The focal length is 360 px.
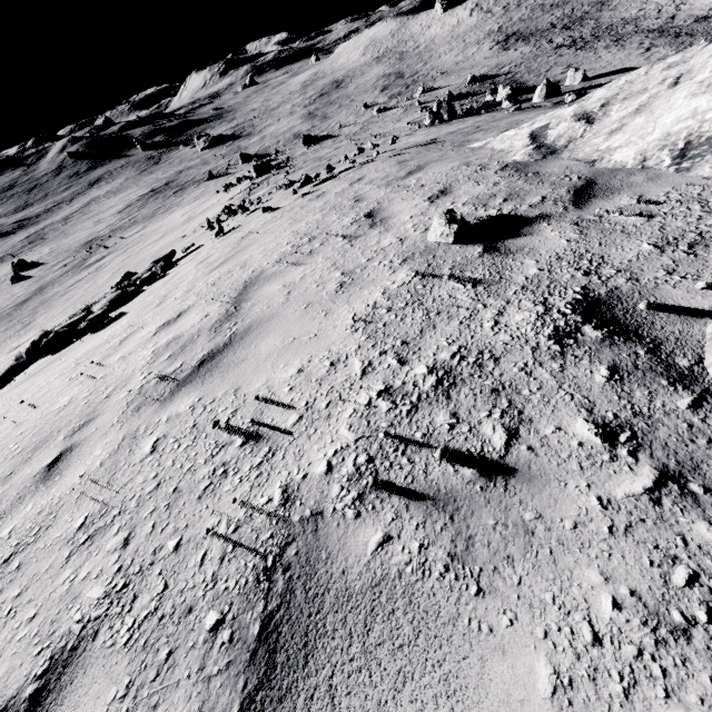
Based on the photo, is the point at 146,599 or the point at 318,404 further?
the point at 318,404

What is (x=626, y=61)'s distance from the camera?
31.2 metres

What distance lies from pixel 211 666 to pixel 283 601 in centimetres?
31

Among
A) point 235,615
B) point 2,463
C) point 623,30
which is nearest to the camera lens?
point 235,615

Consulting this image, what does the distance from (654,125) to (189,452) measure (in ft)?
18.1

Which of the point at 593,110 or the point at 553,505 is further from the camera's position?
the point at 593,110

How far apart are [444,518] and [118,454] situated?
246 centimetres

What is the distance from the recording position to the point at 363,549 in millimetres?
1380

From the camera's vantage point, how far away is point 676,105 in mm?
3826

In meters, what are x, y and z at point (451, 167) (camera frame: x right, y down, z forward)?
(1.67, -3.31, 6.24)

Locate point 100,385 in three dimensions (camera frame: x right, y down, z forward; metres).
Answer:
(-2.84, 0.33, 3.95)

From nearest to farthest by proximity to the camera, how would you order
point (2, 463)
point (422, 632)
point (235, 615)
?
point (422, 632) → point (235, 615) → point (2, 463)

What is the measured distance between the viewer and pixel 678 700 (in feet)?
2.82

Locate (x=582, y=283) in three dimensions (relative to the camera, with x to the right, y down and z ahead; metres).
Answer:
(1.49, -0.48, 2.34)

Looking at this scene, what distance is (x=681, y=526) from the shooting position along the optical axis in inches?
44.6

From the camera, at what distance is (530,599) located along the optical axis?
3.60 feet

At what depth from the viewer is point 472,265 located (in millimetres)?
3008

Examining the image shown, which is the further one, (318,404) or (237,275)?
(237,275)

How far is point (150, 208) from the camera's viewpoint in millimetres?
44750

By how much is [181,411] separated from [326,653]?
2.13m

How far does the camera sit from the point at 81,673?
1428 millimetres

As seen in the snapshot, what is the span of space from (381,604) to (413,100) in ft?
186

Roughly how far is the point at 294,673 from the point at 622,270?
276cm
